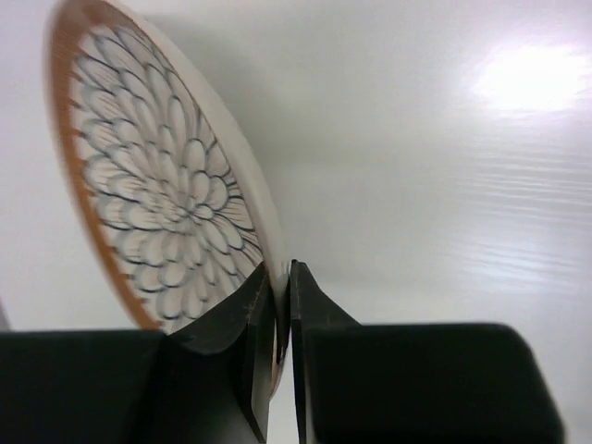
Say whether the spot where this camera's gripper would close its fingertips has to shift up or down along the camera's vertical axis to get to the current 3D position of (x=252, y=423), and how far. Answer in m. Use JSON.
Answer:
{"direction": "down", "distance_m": 0.023}

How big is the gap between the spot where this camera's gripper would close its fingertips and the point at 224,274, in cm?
4.6

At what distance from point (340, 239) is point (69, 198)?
20.5cm

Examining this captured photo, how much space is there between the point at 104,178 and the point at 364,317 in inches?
6.99

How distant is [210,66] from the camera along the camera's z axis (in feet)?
0.64

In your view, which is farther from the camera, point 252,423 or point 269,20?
point 269,20

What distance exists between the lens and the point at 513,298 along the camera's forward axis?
19.9 centimetres

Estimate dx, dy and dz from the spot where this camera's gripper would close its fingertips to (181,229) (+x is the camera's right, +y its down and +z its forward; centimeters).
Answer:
(-5.5, -1.5, 4.1)

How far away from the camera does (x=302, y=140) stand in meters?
0.20

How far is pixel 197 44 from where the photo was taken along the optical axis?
7.60 inches

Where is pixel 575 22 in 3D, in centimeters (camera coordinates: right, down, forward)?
(11.4, -8.2, 14.8)

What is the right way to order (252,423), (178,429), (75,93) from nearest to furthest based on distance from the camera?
(178,429) → (252,423) → (75,93)

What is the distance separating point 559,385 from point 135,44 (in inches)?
11.23

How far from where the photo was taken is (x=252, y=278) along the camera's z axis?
0.12m

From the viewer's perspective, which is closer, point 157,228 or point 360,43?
point 360,43

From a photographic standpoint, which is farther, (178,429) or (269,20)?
(269,20)

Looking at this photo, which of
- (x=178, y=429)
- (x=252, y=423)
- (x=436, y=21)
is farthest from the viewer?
(x=436, y=21)

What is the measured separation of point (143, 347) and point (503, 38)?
7.29 inches

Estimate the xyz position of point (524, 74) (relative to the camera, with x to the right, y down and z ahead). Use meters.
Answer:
(0.100, -0.066, 0.159)

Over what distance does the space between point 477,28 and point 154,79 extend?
0.14 m

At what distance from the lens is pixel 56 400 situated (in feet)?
0.10

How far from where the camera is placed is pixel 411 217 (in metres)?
0.20

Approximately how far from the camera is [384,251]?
0.689ft

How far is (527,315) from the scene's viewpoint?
0.656 ft

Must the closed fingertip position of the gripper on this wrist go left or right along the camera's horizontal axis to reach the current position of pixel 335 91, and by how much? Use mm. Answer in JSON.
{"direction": "right", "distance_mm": 25}

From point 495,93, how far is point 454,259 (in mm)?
87

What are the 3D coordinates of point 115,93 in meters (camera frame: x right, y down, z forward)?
(-0.089, -0.062, 0.173)
